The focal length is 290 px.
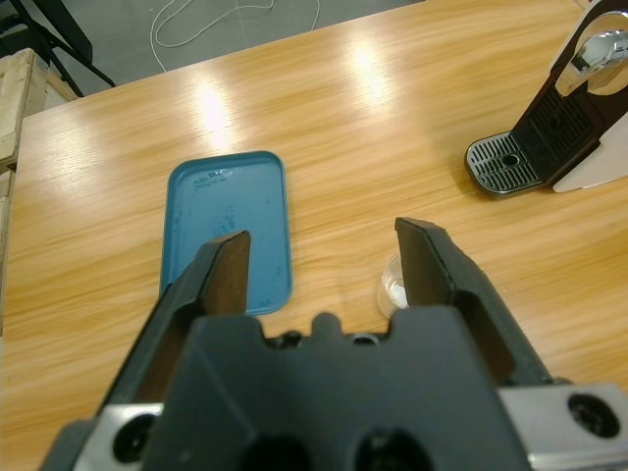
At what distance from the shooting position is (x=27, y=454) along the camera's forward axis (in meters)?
0.329

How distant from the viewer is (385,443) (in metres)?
0.043

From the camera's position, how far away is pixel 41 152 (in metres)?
0.479

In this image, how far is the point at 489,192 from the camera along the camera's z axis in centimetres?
36.4

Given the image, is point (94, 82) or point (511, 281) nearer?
point (511, 281)

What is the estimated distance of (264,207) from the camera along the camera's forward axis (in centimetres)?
40.6

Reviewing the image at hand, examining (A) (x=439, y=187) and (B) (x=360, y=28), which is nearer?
(A) (x=439, y=187)

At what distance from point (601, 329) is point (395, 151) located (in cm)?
32.7

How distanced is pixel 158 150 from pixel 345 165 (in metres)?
0.296

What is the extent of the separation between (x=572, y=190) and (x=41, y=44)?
4.785ft

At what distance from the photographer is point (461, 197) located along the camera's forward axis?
387 millimetres

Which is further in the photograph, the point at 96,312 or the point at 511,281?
the point at 96,312

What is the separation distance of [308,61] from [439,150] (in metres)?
0.270

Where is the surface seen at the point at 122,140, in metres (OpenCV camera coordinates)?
(-0.323, -0.185, 0.471)

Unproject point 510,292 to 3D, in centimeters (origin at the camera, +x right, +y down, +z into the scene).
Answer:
(22.5, 4.5, 34.3)

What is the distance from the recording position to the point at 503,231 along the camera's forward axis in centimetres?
36.8

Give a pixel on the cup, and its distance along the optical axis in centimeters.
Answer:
(392,287), 35.8 centimeters

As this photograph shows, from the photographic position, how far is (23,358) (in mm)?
368
